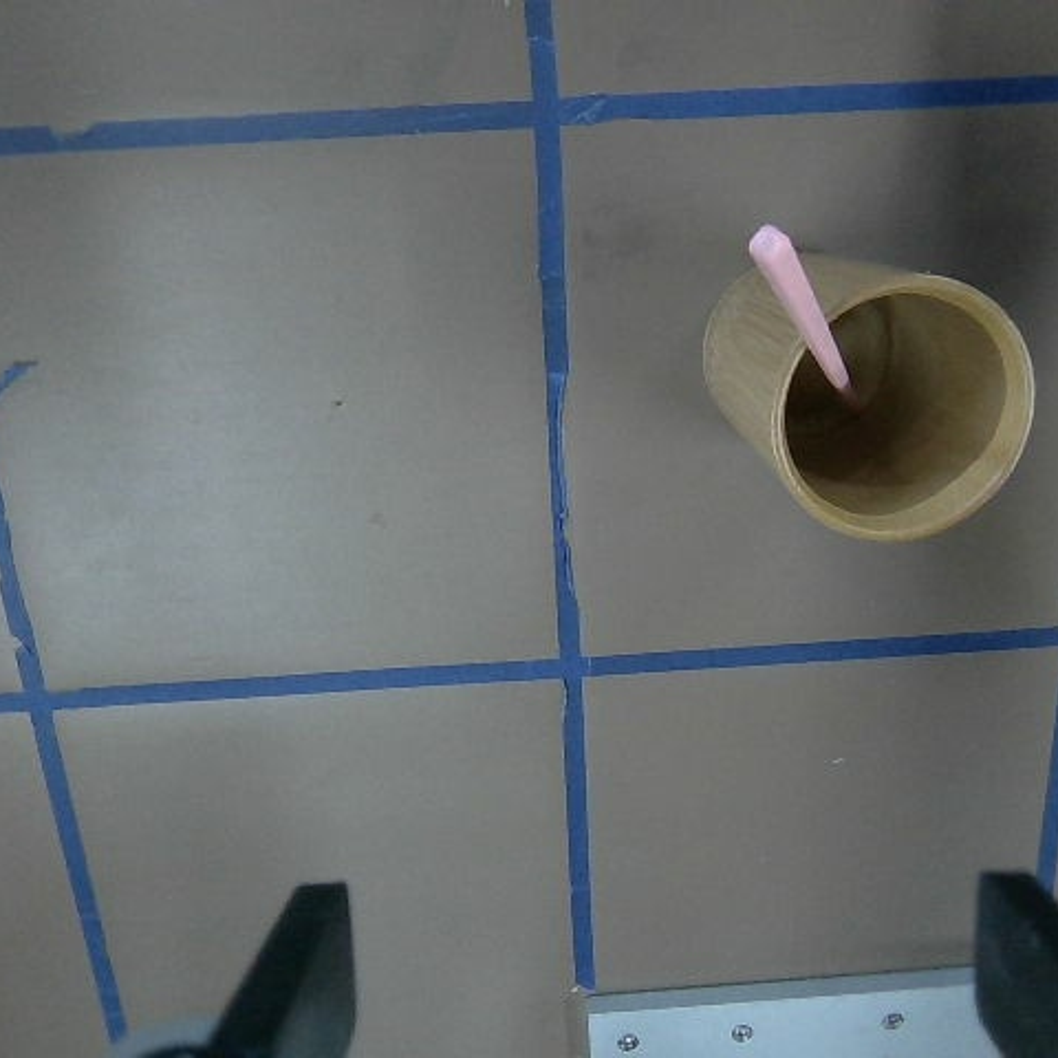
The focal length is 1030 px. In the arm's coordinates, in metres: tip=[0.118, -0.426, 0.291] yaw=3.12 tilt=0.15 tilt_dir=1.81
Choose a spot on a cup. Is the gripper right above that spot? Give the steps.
Cup: pixel (893, 468)
Spot straight below the gripper: (581, 488)
Offset right in the picture: about 0.109 m
Offset up in the picture: about 0.021 m
Picture right, in the arm's axes = (cos(yaw), sin(yaw)) = (cos(3.12), sin(3.12)) = (-1.000, 0.022)
Picture up, in the arm's axes = (-sin(yaw), cos(yaw)) = (-0.022, -1.000)
Move = offset right * picture right + offset up * picture up = 0.109 * (-1.000, 0.022) + 0.021 * (-0.022, -1.000) = (-0.109, -0.019) m
Goal = tip + move = (0.118, -0.426) + (-0.109, -0.019) = (0.009, -0.445) m
Distance to move = sqrt((-0.109)^2 + (-0.019)^2) = 0.111 m
Lined up (within 0.02 m)? 0.111 >= 0.02, so no
